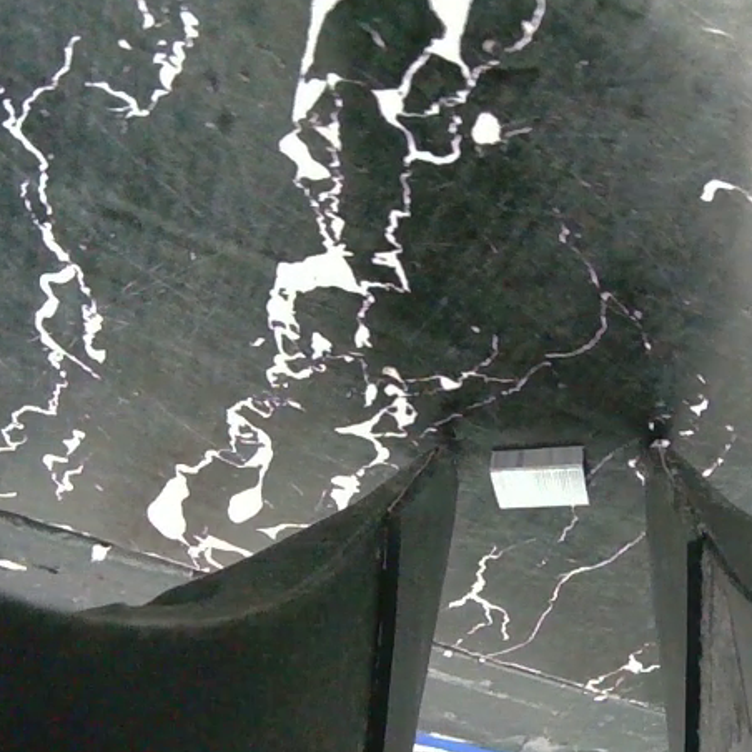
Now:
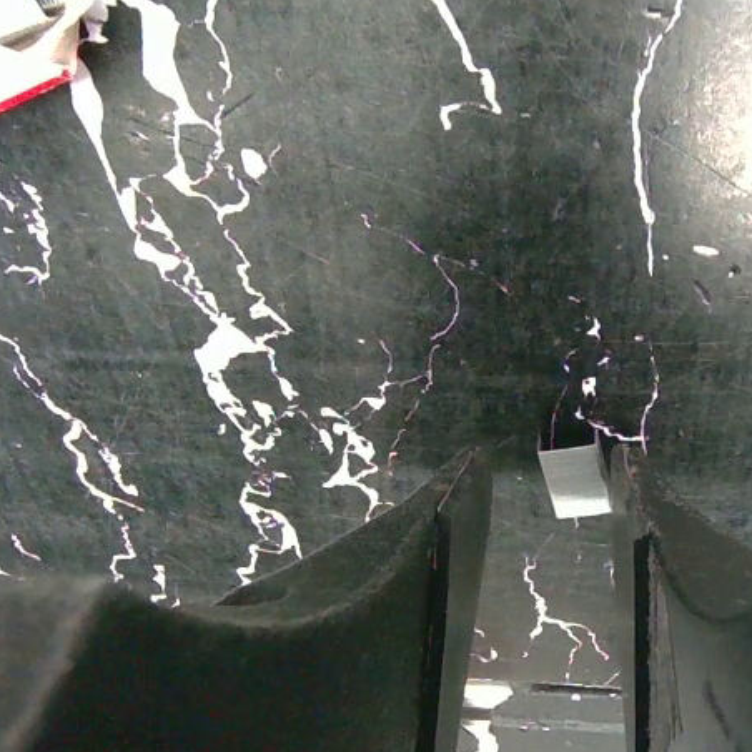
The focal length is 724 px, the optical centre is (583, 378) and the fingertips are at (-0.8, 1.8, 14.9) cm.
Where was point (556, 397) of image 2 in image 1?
[623, 443]
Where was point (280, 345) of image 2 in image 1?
[385, 297]
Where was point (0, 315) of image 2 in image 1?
[45, 123]
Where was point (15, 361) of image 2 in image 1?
[31, 178]
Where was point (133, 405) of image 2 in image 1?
[163, 280]
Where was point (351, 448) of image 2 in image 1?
[392, 410]
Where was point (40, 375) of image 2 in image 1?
[57, 204]
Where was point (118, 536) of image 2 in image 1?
[46, 390]
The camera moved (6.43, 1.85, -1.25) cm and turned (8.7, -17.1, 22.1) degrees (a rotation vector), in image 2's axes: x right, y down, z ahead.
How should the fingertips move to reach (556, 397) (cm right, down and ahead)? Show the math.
In image 1: (623, 443)
Lens distortion: small
With the camera's turn undone = (623, 443) rotated by (-8.7, 17.1, -22.1) degrees = (896, 497)
Shift in x = 896 - 556 = 340 px
Pixels from centre = 896 - 583 = 313 px
Depth = (focal length · move right - pixels from centre · move ahead) / shift = (724 · 6.43 - 313 · (-1.25)) / 340 = (4655.32 - (-391.25)) / 340 = 5046.57 / 340 = 14.8 cm
Right of the camera = (x - centre x) · depth / focal length = (556 - 583) · 14.8 / 724 = -0.6 cm
Down from the camera = (y - centre y) · depth / focal length = (397 - 378) · 14.8 / 724 = 0.4 cm
From the fingertips = (right, down, depth) - fingertips = (-0.6, 0.4, 14.8) - (-0.8, 1.8, 14.9) = (0.2, -1.4, -0.1) cm
Between the fingers? maybe
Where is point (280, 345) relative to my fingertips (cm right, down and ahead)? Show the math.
In image 1: (385, 297)
Lens distortion: small
With the camera's turn undone = (385, 297) rotated by (-8.7, 17.1, -22.1) degrees = (607, 443)
Shift in x = 607 - 280 = 327 px
Pixels from centre = 607 - 583 = 24 px
Depth = (focal length · move right - pixels from centre · move ahead) / shift = (724 · 6.43 - 24 · (-1.25)) / 327 = (4655.32 - (-30)) / 327 = 4685.32 / 327 = 14.3 cm
Right of the camera = (x - centre x) · depth / focal length = (280 - 583) · 14.3 / 724 = -6.0 cm
Down from the camera = (y - centre y) · depth / focal length = (345 - 378) · 14.3 / 724 = -0.7 cm
From the fingertips = (right, down, depth) - fingertips = (-6.0, -0.7, 14.3) - (-0.8, 1.8, 14.9) = (-5.2, -2.5, -0.6) cm
Between the fingers? no
